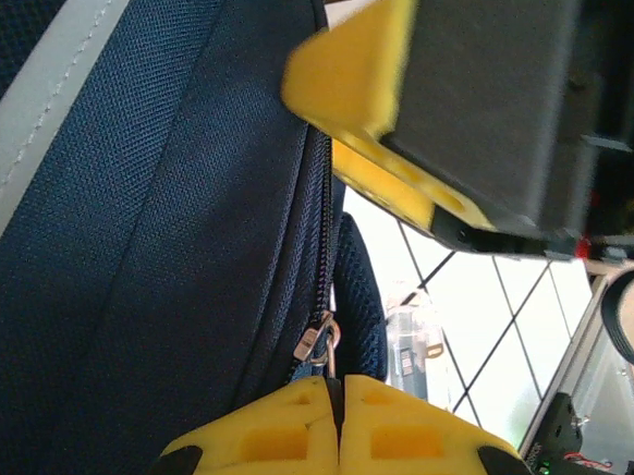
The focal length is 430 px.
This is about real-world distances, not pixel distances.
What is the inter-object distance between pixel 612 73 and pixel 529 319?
37.3cm

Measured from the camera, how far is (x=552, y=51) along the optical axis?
8.8 cm

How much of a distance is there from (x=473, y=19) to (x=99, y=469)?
0.121 metres

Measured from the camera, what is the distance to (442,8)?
9.1cm

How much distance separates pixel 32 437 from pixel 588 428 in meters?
0.595

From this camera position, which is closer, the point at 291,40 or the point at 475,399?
the point at 291,40

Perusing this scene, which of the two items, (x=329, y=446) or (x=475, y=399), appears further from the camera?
(x=475, y=399)

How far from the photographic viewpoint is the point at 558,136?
0.304 feet

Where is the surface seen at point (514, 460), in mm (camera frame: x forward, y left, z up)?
(59, -28, -32)

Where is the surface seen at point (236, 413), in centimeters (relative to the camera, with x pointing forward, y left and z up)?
(7.4, 1.4, -3.0)

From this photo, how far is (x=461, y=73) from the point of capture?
0.090 m

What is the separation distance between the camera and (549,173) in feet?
0.301

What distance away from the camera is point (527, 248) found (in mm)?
131

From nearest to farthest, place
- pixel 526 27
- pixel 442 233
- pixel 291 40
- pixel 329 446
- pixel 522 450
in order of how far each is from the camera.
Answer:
pixel 329 446 < pixel 526 27 < pixel 291 40 < pixel 442 233 < pixel 522 450

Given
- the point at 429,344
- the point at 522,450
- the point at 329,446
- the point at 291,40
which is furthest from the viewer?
the point at 522,450

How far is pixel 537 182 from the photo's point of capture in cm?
8.9

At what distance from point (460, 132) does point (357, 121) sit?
0.022 m

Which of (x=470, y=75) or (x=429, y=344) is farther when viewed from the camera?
(x=429, y=344)

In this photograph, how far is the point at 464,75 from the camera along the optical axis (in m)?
0.090

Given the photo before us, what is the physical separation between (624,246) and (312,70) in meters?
0.091

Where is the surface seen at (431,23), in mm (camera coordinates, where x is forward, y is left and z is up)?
(91, -25, 46)

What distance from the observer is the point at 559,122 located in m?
0.092

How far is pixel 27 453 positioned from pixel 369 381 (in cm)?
6.7
